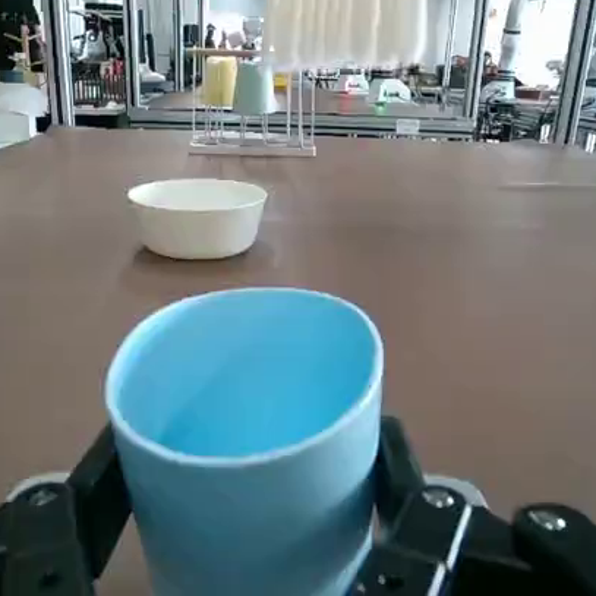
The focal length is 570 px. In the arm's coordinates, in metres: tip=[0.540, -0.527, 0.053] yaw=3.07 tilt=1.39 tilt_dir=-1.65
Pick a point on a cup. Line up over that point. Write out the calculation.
Cup: pixel (246, 428)
Where the gripper would land: below the picture
Offset right in the picture ~ -0.005 m
Offset up in the picture ~ 0.021 m
Picture right, in the arm's axes = (cos(yaw), sin(yaw)) = (cos(3.07), sin(3.07)) = (-0.997, 0.072)
Picture up, in the arm's axes = (-sin(yaw), cos(yaw)) = (-0.072, -0.997)
Move = offset right * picture right + offset up * picture up = -0.005 * (-0.997, 0.072) + 0.021 * (-0.072, -0.997) = (0.003, -0.021) m
Goal = tip + move = (0.540, -0.527) + (0.003, -0.021) = (0.543, -0.548) m
Length of the move = sqrt(0.003**2 + (-0.021)**2) = 0.021 m
Lined up before moving (within 0.02 m)? 0.021 >= 0.02, so no
